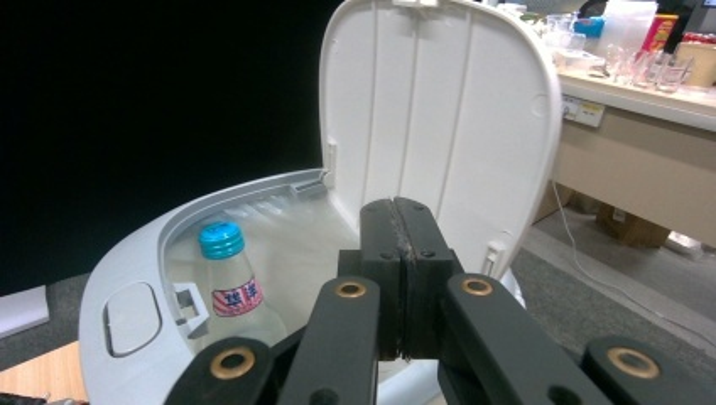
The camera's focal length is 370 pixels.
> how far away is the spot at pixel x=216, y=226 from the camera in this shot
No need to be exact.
Roughly 253mm from the viewpoint.
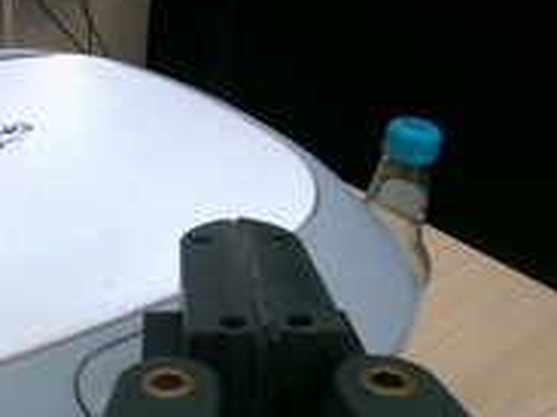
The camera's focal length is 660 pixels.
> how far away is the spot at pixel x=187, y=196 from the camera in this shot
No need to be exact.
Roughly 170mm from the viewpoint.
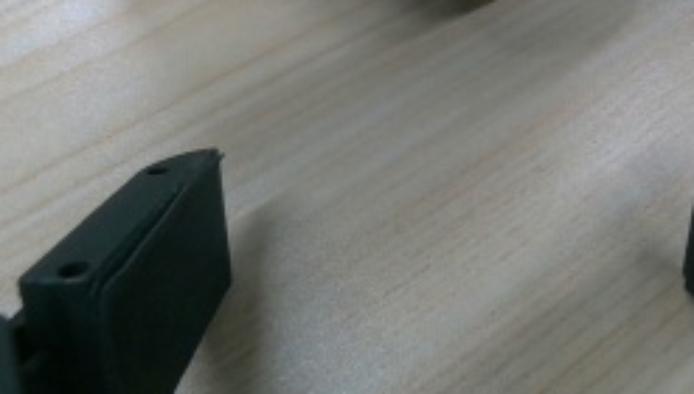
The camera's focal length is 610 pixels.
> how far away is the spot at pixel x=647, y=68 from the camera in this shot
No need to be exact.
Roughly 121mm from the viewpoint.
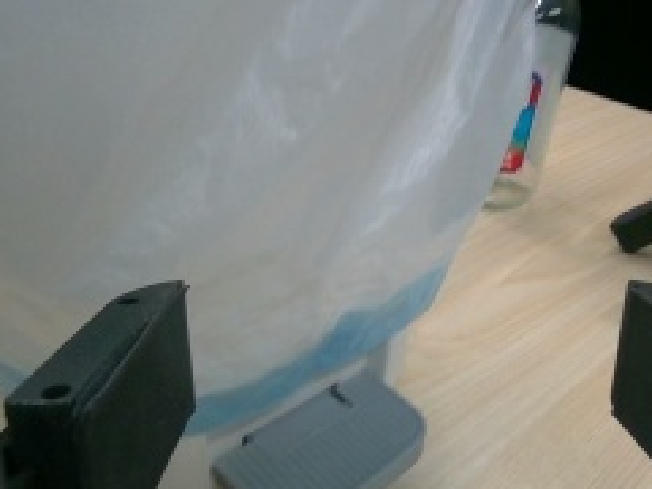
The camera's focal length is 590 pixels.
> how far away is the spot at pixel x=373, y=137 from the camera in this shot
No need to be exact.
Roughly 152mm from the viewpoint.
